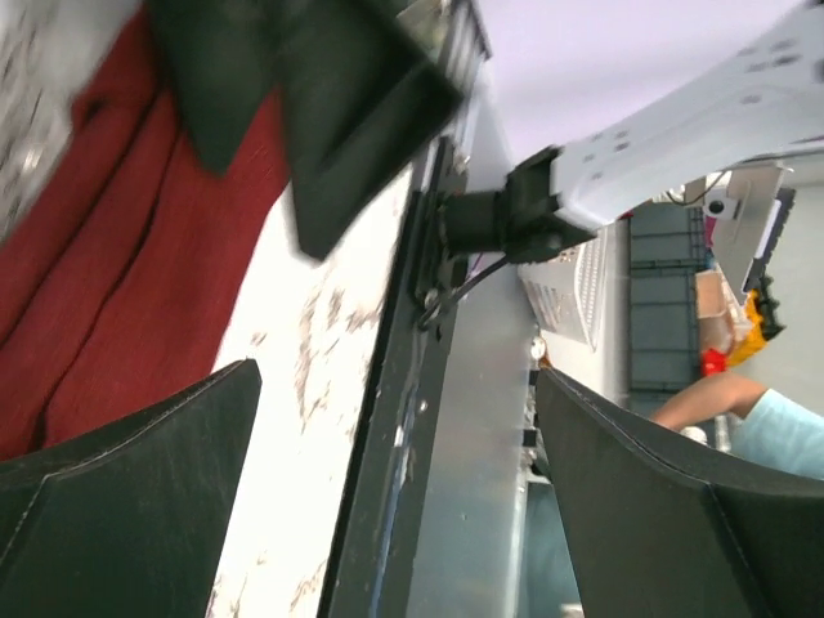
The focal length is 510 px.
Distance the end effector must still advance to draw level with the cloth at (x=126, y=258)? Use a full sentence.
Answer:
Along the gripper's pointing direction, the cloth at (x=126, y=258) lies ahead of the fingertips by 5.5 cm.
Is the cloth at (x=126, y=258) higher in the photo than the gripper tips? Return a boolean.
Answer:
True.
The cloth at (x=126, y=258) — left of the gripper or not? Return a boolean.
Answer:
True
